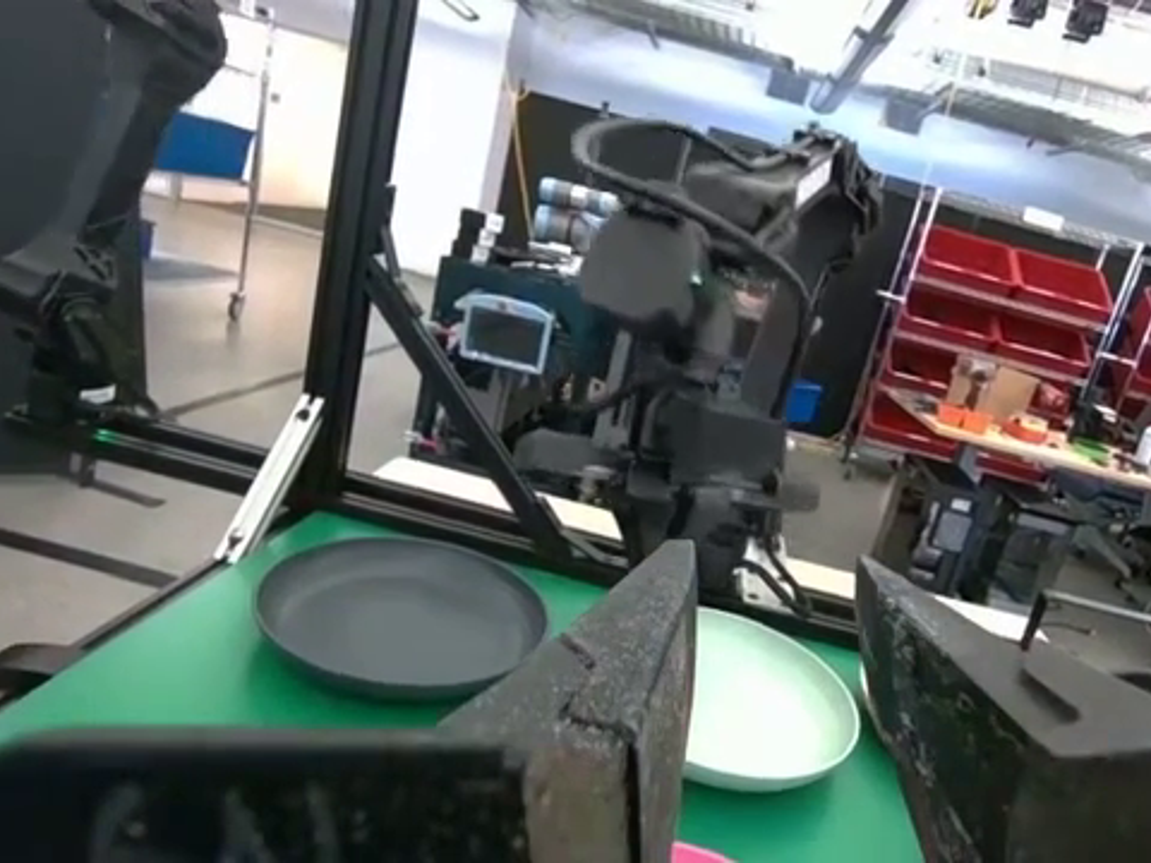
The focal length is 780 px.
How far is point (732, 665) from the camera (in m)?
0.59
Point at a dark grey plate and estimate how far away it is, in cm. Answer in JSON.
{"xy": [401, 614], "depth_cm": 54.0}
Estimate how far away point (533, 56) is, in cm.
449.0
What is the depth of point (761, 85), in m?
4.51
